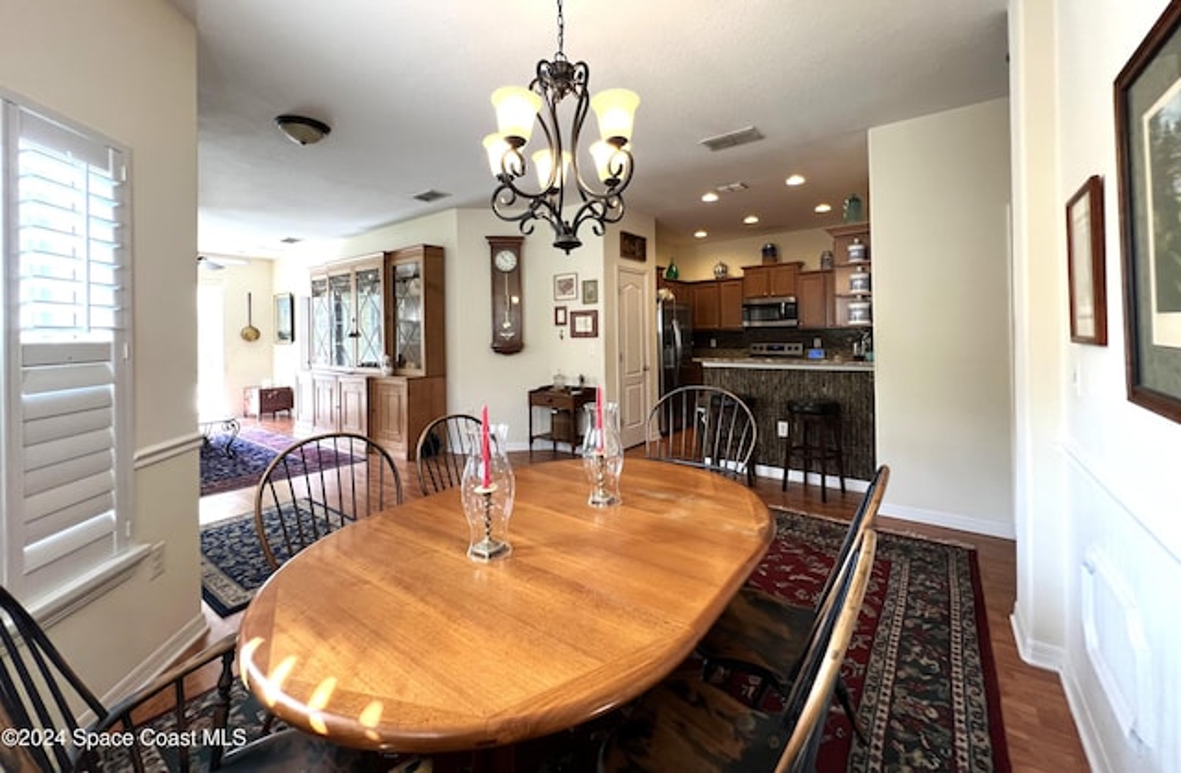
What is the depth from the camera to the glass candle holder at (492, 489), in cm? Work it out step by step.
Edges: (489, 426), (489, 560)
True span across the view ≈ 34.1 cm
Apparent span = 560 − 426 = 134 px
Focal length ≈ 520 px
Distance from the camera = focal length × true span / apparent span = 520 × 34.1 / 134 = 132.3 cm
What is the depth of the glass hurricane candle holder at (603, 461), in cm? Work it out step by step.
Edges: (603, 404), (603, 507)
True span across the view ≈ 34.4 cm
Apparent span = 507 − 404 = 103 px
Distance from the camera = focal length × true span / apparent span = 520 × 34.4 / 103 = 173.7 cm
